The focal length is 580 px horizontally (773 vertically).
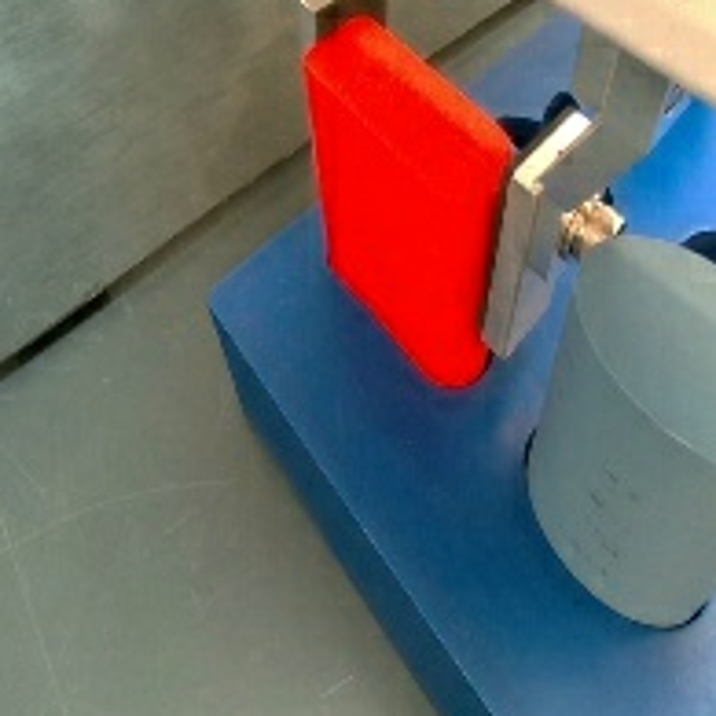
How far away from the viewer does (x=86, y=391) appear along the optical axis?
0.716 feet

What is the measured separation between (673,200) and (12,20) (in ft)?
0.777

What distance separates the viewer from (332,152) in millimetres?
132

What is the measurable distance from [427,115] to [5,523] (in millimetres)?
173

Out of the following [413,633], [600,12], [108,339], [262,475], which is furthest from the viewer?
[108,339]

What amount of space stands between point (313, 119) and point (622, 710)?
114 mm

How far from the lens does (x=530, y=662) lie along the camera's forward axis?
0.117 m

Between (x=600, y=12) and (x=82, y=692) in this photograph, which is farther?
(x=82, y=692)

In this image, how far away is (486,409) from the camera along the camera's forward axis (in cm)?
14.4

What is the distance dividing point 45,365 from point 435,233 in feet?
0.578

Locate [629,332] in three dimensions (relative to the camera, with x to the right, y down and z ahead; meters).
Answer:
(0.042, -0.003, 0.087)

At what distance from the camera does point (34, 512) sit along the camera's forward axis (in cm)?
19.6

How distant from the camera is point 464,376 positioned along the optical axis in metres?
0.143

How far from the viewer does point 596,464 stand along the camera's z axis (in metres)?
0.094

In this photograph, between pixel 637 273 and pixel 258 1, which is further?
pixel 258 1

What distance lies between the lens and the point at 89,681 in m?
0.170

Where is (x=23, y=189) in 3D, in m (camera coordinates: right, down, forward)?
(-0.125, -0.048, 0.219)

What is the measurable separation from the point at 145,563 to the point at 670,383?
16.0cm

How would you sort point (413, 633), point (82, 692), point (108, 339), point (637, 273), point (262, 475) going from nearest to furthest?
point (637, 273) < point (413, 633) < point (82, 692) < point (262, 475) < point (108, 339)

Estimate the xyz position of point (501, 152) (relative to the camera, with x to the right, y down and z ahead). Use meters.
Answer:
(0.027, -0.029, 0.107)

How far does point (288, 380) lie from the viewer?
154 millimetres

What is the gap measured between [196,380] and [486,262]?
0.440 feet

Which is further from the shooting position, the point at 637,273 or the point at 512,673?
the point at 512,673
